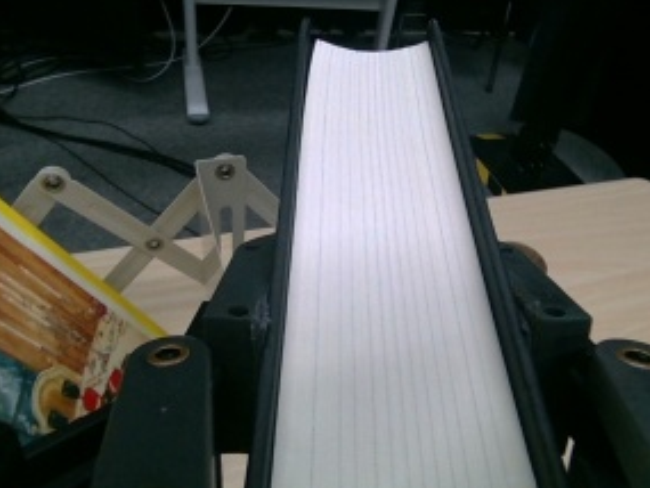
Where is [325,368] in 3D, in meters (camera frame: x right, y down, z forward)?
(0.000, 0.019, 0.077)

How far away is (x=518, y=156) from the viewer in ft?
5.319

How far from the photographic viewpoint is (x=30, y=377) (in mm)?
198

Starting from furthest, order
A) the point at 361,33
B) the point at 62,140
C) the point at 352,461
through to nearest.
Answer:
the point at 361,33, the point at 62,140, the point at 352,461

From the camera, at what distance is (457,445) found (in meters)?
0.068

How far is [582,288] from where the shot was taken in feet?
1.391

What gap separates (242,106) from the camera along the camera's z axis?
1744mm

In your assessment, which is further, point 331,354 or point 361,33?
point 361,33

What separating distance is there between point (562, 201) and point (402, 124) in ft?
1.470

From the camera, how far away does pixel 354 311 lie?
0.274 ft

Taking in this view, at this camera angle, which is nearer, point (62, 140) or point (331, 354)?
point (331, 354)

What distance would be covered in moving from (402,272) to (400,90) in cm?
7.2

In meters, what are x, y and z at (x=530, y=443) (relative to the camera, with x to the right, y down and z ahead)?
(0.028, 0.027, 0.066)

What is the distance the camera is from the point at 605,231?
485 millimetres

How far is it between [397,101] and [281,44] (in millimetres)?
2178

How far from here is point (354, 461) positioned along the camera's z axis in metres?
0.068
